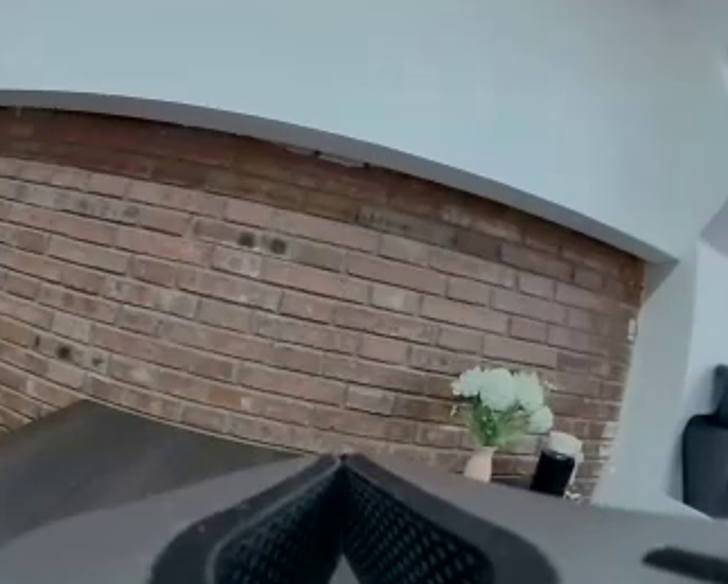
### How far is point [330, 154] from point [521, 77]? Answer in mm.
497 mm.

### Which would the camera see as farther away: point [231, 127] or point [359, 163]?
Point [359, 163].

### So how far away from us is point [354, 109] in this picture? Answer in mm.
623 mm.

### For this image, determine the depth of point [264, 208]. Answer in mm.
718 mm.

### What depth does the camera see point [330, 154] at? Answer in mm.
742 mm.

